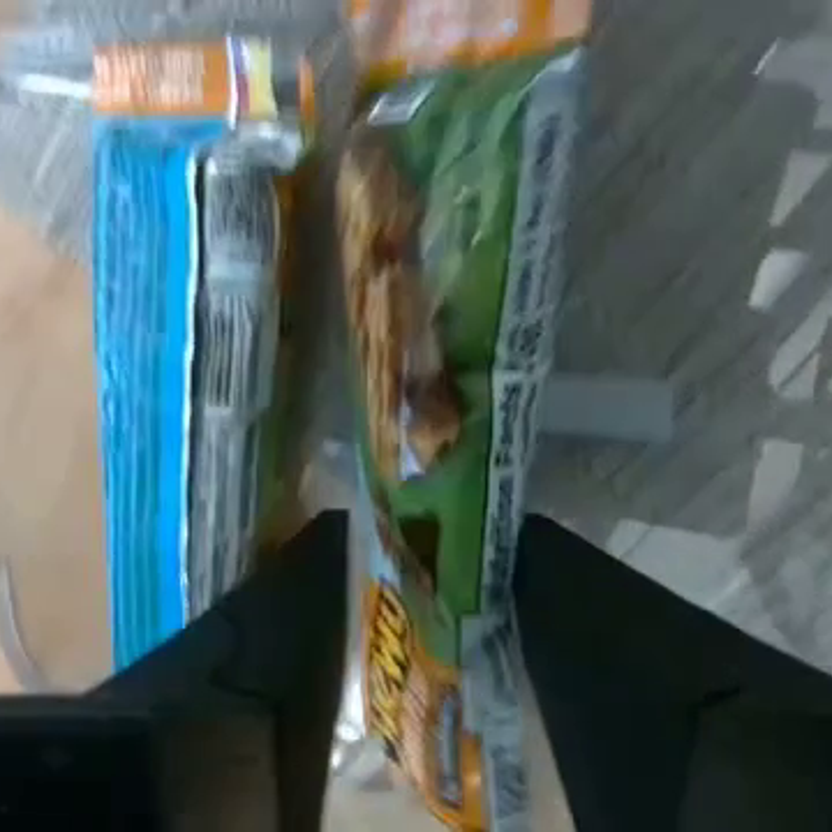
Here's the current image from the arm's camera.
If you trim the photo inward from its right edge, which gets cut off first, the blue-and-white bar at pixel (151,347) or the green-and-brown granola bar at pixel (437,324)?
the green-and-brown granola bar
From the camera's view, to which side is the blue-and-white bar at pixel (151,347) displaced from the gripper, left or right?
left
